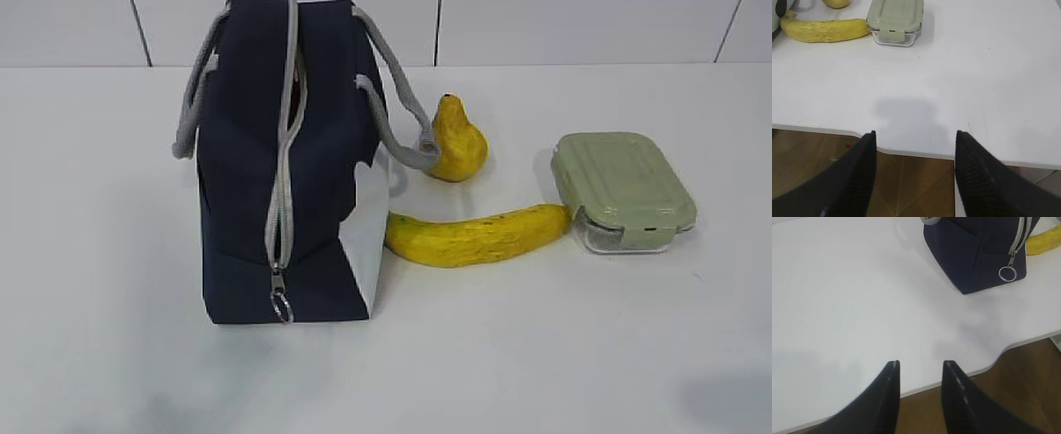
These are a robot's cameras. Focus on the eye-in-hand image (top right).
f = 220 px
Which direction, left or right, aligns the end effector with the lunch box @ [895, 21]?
left

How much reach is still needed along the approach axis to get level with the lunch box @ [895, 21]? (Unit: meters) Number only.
0.341

